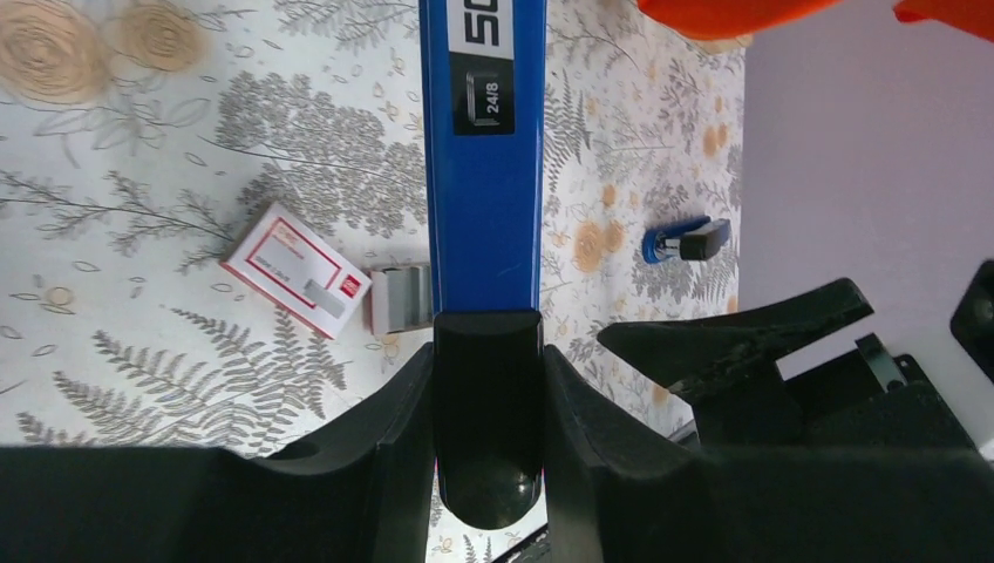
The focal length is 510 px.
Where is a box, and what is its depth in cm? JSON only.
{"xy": [280, 258], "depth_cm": 24.4}
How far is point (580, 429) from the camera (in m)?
0.082
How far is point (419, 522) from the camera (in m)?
0.093
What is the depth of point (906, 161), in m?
0.607
